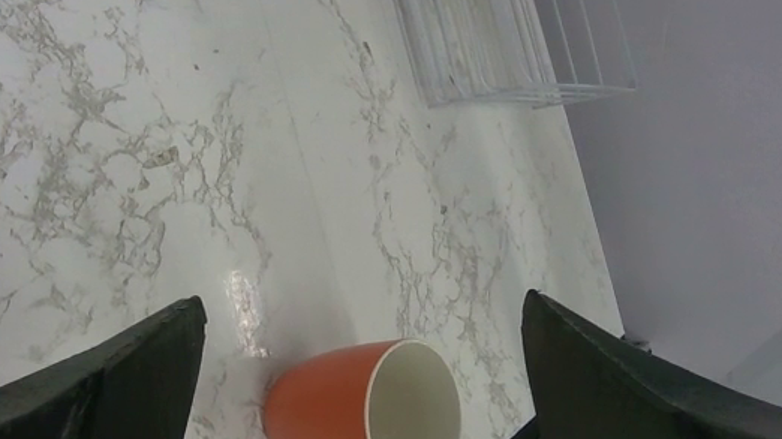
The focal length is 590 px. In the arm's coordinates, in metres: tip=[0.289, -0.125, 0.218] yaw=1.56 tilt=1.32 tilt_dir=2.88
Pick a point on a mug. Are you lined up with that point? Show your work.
Mug: at (366, 415)
Spot straight below the gripper: (71, 373)
Gap right in the picture ≈ 0.111 m
Gap up in the picture ≈ -0.020 m
Picture right, in the arm's axes = (cos(yaw), sin(yaw)) = (cos(1.56), sin(1.56)) = (0.011, 1.000)
Picture up, in the arm's axes = (-sin(yaw), cos(yaw)) = (-1.000, 0.011)
Move = gap right * picture right + gap up * picture up = 0.111 * (0.011, 1.000) + (-0.020) * (-1.000, 0.011) = (0.021, 0.111) m
Target = tip + move = (0.289, -0.125) + (0.021, 0.111) = (0.310, -0.014) m
Distance to move = sqrt(0.021^2 + 0.111^2) = 0.113 m
Lined up (within 0.02 m)? 0.113 >= 0.02, so no
